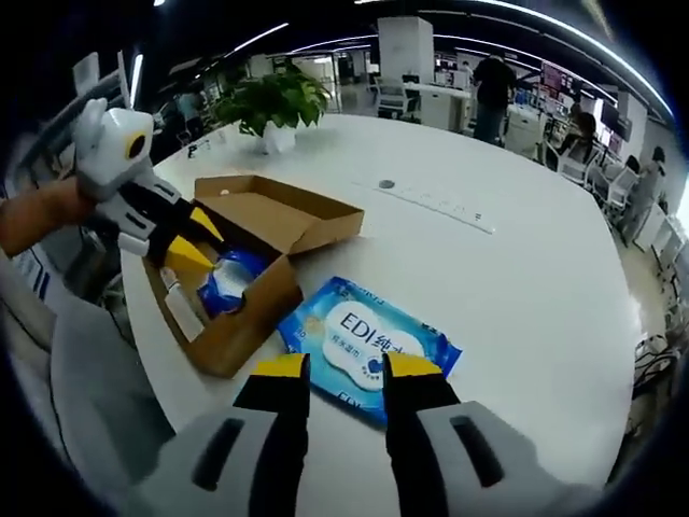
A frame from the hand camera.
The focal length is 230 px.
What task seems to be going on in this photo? Packing items into a cardboard box
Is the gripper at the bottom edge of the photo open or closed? It is open, with a gap between its two yellow-tipped jaws.
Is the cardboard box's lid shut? No, the lid is open.
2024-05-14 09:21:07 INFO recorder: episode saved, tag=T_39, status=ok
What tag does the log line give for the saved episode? T_39
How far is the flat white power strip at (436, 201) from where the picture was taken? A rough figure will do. 43 cm
